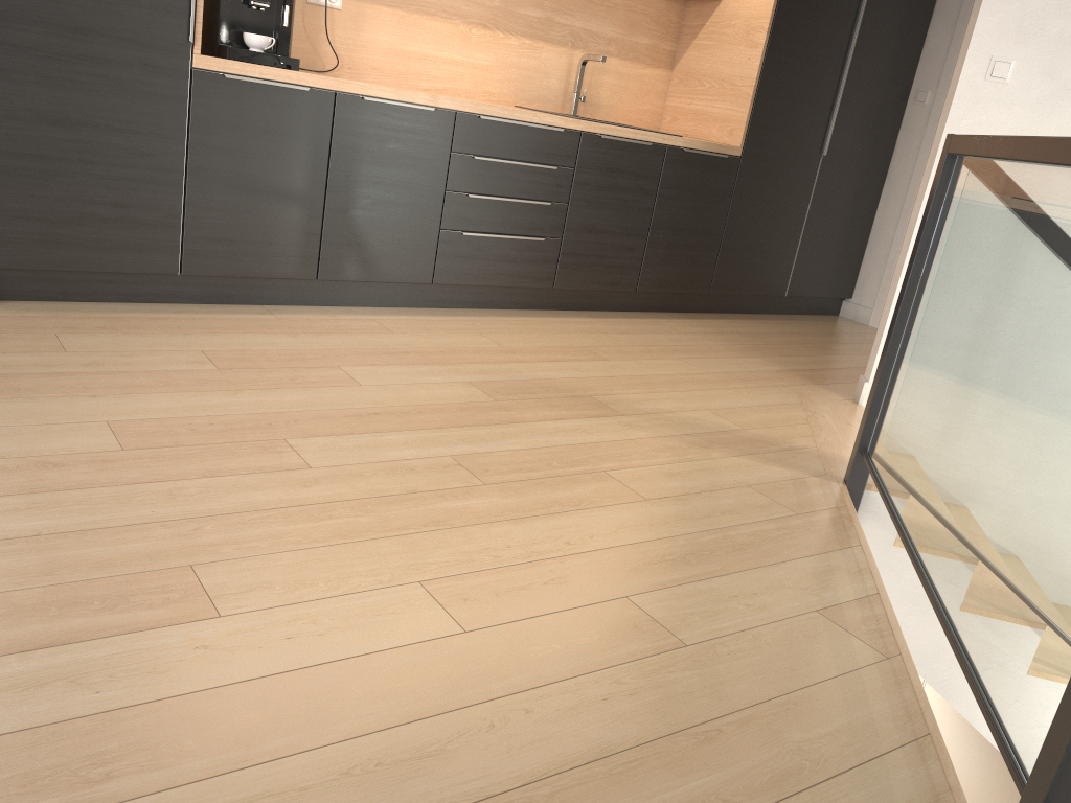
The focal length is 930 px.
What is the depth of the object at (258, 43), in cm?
319.4
